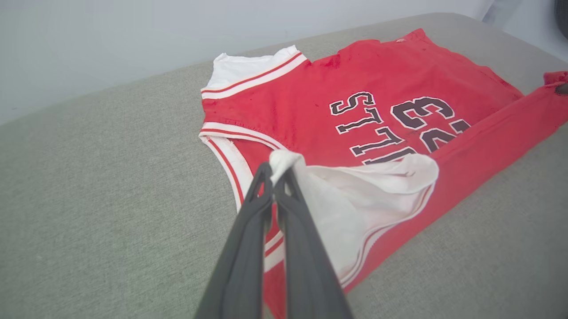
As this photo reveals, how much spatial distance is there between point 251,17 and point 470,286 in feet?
1.962

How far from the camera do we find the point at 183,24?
462mm

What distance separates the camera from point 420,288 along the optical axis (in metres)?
0.173

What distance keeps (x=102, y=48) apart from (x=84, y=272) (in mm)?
450

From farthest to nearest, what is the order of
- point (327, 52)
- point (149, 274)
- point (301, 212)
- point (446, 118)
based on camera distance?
point (327, 52)
point (446, 118)
point (149, 274)
point (301, 212)

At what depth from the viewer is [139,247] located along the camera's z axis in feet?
0.598

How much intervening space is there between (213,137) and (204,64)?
0.193m

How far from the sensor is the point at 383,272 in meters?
0.178

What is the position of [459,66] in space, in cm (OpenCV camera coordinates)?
(28.6, -13.8, 34.6)

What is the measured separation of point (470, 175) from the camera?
0.215 meters

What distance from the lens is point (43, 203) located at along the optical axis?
209mm

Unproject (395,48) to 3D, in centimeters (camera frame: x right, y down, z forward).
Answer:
(18.2, -16.7, 35.1)

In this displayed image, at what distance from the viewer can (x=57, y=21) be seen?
1.206 feet

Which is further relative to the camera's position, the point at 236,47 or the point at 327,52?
the point at 236,47

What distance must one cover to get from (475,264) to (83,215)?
1.192 ft

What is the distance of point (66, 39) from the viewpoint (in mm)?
391

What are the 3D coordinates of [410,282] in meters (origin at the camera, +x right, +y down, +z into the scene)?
(0.105, 0.109, 0.174)

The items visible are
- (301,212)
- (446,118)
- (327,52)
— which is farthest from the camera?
(327,52)

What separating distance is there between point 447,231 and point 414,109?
0.504 ft

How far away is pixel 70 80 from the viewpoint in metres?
0.441

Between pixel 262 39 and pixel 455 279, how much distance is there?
23.21 inches

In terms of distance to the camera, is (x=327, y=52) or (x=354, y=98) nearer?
(x=354, y=98)
